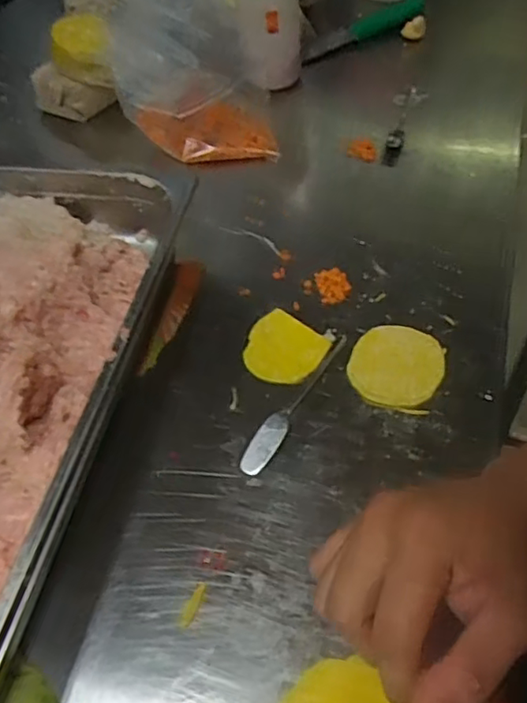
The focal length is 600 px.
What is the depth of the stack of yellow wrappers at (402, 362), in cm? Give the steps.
Endpoints: (346, 367), (445, 367)
True size ≈ 7.8 cm
Apparent size = 445 − 346 = 99 px
Depth = focal length × true size / apparent size = 600 × 7.8 / 99 = 47.3 cm
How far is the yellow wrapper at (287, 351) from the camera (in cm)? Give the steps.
Endpoints: (248, 333), (317, 368)
True size ≈ 6.2 cm
Apparent size = √((317 − 248)² + (368 − 333)²) = 77 px
Depth = focal length × true size / apparent size = 600 × 6.2 / 77 = 48.3 cm
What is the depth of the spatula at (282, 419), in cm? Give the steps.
Endpoints: (341, 336), (250, 478)
True size ≈ 12.7 cm
Apparent size = √((341 − 250)² + (478 − 336)²) = 169 px
Depth = focal length × true size / apparent size = 600 × 12.7 / 169 = 45.1 cm
